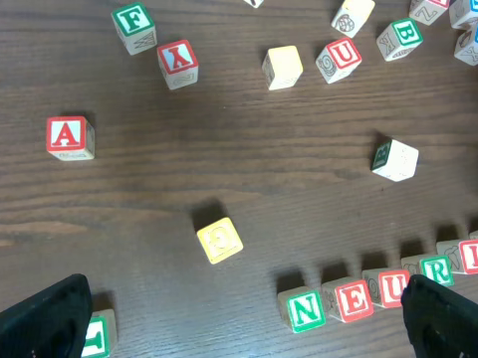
the blue-faced cube @ (477,43) depth from viewpoint = 0.362 meters
side shift to align with the blue-faced cube @ (477,43) = 0.263 meters right
fingertip plane to the yellow cube @ (283,68) = 0.258 meters
vertical TCP jog to the yellow cube @ (283,68) in wrist frame = 0.031 meters up
L/R offset from the jaws to the yellow cube @ (283,68) = 0.038 meters right
